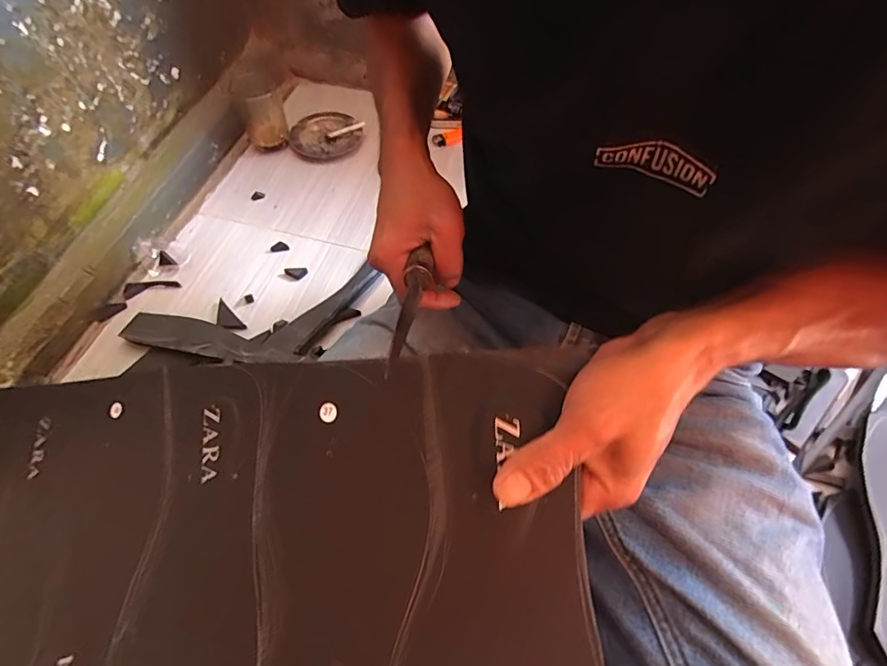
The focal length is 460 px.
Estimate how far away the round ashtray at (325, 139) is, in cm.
77.6
